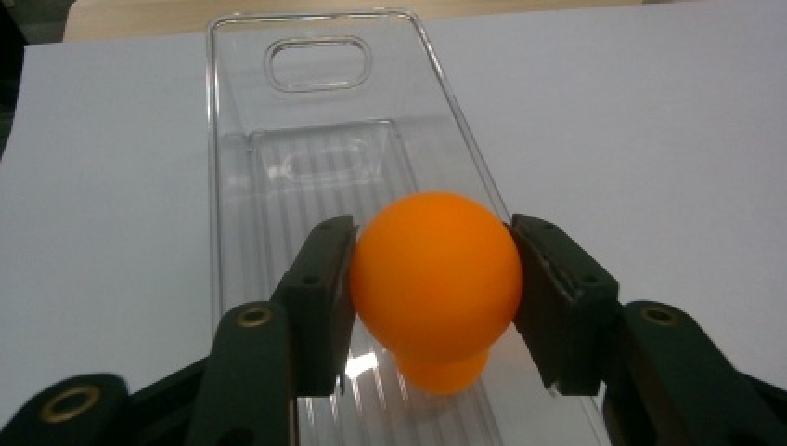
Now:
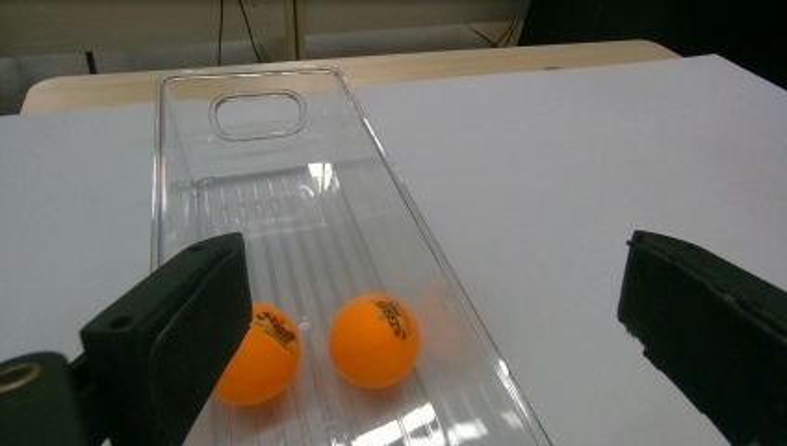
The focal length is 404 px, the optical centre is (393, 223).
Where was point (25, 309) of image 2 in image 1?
[85, 269]
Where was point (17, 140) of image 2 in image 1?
[63, 74]
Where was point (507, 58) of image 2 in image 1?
out of view
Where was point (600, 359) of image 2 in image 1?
hidden
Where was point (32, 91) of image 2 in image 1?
[73, 10]
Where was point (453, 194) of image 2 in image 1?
[528, 164]
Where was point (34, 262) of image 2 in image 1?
[90, 218]
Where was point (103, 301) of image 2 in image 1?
[159, 267]
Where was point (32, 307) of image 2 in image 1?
[92, 268]
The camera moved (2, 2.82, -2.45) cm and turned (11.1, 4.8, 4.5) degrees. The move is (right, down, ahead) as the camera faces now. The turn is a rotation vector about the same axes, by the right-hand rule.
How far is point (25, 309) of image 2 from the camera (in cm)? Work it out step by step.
In image 1: (85, 269)
Lens distortion: small
Without the rotation = (85, 269) rotated by (-11.1, -4.8, -4.5) degrees = (18, 387)
Disparity in y = 387 − 309 = 78 px
Pixels from centre = 387 − 223 = 164 px
Depth = (focal length × move down − pixels from centre × move ahead) ÷ disparity = (404 × 2.82 − 164 × (-2.45)) ÷ 78 = (1139.28 − (-401.8)) ÷ 78 = 1541.08 ÷ 78 = 19.8 cm
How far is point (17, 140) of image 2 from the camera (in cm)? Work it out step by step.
In image 1: (63, 74)
Lens distortion: small
Without the rotation = (63, 74) rotated by (-11.1, -4.8, -4.5) degrees = (12, 178)
Disparity in y = 178 − 140 = 38 px
Pixels from centre = 178 − 223 = -45 px
Depth = (focal length × move down − pixels from centre × move ahead) ÷ disparity = (404 × 2.82 − (-45) × (-2.45)) ÷ 38 = (1139.28 − 110.25) ÷ 38 = 1029.03 ÷ 38 = 27.1 cm
